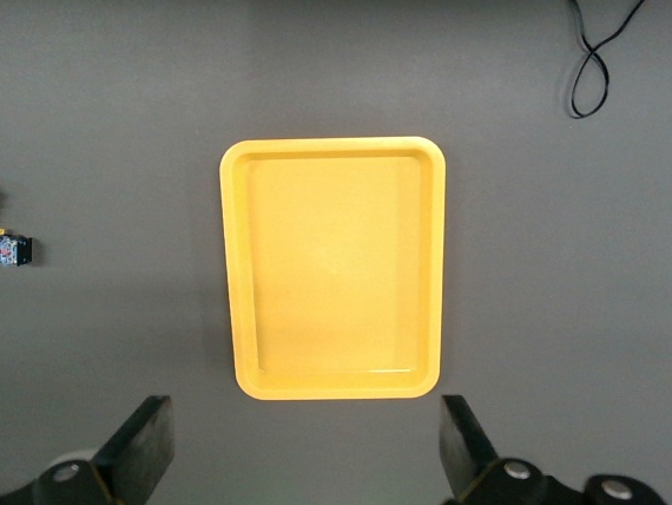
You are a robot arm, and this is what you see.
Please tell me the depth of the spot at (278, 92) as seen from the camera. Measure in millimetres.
543

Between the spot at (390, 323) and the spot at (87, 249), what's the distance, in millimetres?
410

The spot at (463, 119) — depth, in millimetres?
549

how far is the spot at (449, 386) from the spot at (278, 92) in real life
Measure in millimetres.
444

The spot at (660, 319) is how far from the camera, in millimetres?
603

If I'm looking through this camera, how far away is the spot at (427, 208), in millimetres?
557

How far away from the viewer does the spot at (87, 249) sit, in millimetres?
589

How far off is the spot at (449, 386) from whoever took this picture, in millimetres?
627

